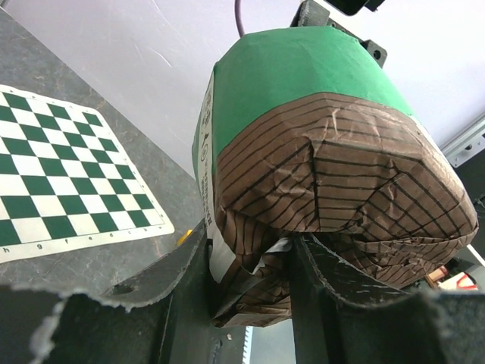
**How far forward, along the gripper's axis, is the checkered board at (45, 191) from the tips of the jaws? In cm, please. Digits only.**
20.8

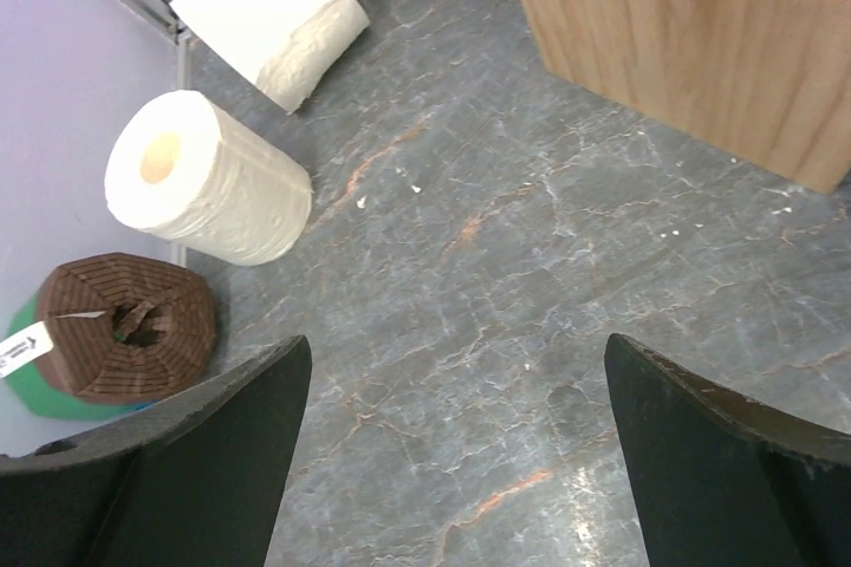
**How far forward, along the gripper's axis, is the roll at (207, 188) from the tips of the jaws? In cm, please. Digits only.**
17.8

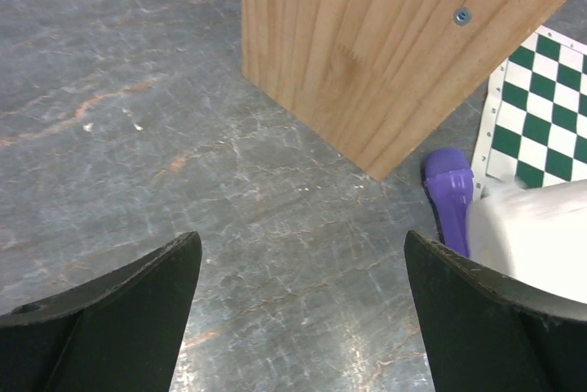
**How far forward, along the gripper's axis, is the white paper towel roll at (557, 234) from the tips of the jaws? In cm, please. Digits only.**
4.8

